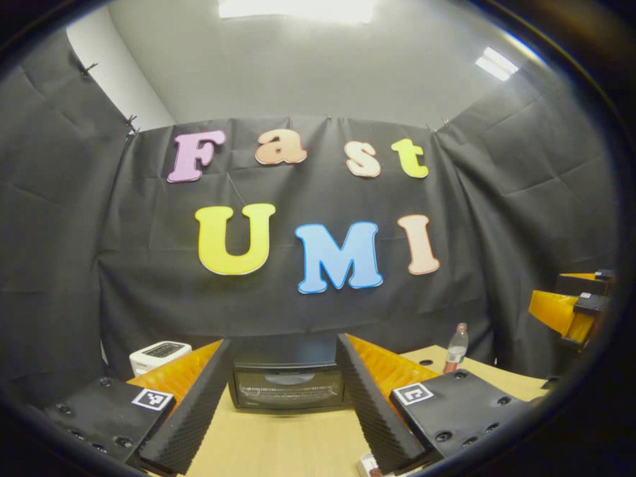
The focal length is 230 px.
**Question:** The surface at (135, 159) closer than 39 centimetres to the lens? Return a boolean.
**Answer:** false

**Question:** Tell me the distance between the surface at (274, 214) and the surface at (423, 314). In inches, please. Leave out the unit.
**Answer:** 34.5

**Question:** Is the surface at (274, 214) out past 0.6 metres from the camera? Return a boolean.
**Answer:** true

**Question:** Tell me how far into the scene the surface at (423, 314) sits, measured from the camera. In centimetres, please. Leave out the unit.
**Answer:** 93.9

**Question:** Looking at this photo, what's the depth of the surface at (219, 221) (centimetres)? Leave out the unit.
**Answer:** 93.7

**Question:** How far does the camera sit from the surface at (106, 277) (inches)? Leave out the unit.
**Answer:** 27.1

